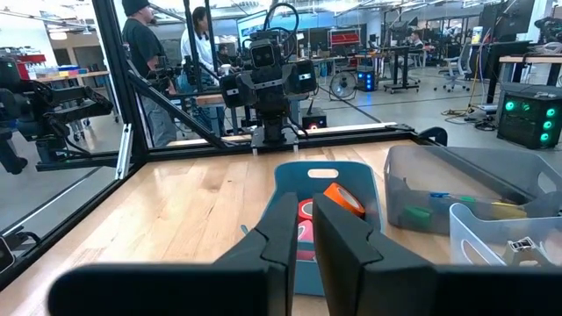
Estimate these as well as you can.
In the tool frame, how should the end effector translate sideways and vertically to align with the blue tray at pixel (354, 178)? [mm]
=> 102 to the right; 127 down
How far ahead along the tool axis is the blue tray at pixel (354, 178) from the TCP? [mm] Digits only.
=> 298
